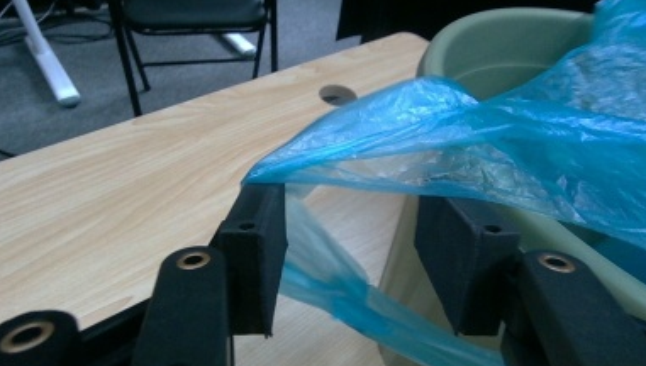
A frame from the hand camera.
* **3D dist the spot at pixel (495, 155) to the spot at pixel (263, 195):** 6.4cm
* **farther from camera (the spot at pixel (141, 144) vs the spot at pixel (536, 271)):** The spot at pixel (141, 144)
* **depth difference (the spot at pixel (263, 195) farther than the spot at pixel (562, 283)):** 2.7cm
* **dist the spot at pixel (636, 61) to the spot at pixel (592, 360):** 19.0cm
* **the spot at pixel (495, 155) depth:** 10.2cm
* **the spot at pixel (592, 360) depth:** 4.7cm
* **range the spot at pixel (141, 144) to the spot at pixel (536, 271):** 38.6cm
* **the spot at pixel (636, 61) depth value:** 17.6cm
